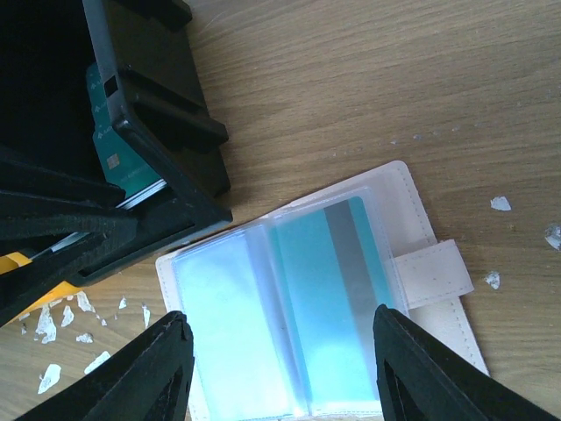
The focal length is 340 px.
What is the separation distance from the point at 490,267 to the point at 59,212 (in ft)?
0.57

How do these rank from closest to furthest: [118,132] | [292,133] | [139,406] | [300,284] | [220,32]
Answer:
1. [139,406]
2. [118,132]
3. [300,284]
4. [292,133]
5. [220,32]

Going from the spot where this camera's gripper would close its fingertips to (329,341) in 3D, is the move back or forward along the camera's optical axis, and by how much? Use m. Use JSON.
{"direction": "forward", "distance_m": 0.060}

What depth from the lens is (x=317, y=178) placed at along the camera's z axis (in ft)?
0.58

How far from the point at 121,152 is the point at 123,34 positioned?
9.4cm

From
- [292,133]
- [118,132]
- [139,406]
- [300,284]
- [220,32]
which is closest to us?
[139,406]

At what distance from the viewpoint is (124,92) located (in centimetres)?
14.0

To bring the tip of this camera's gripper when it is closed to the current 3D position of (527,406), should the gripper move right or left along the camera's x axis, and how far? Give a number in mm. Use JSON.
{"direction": "right", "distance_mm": 37}

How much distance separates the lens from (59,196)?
0.16 m

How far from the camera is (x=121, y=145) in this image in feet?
0.76

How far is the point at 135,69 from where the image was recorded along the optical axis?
15.2 centimetres

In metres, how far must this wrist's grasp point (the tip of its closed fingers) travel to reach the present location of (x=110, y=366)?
0.05

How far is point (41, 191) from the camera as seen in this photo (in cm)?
14.9

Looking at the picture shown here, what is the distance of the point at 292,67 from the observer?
189 millimetres

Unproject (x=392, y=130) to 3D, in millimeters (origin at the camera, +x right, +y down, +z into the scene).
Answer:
(52, -39, 162)

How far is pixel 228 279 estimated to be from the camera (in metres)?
0.19

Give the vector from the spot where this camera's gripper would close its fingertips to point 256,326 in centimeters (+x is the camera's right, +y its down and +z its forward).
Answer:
(-1.4, 2.6, 8.1)

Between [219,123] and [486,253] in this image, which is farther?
[219,123]

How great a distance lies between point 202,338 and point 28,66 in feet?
0.69

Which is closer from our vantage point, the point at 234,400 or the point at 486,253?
the point at 486,253

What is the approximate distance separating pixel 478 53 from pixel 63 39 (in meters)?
0.26

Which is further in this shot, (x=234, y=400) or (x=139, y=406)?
(x=234, y=400)

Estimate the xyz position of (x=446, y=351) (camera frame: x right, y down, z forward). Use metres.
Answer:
(0.033, 0.028, 0.068)

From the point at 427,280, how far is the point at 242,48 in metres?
0.17

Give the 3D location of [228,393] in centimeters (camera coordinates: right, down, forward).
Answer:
(-2.8, 9.6, 18.1)

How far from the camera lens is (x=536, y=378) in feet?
0.43

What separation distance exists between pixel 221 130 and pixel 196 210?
0.196 feet
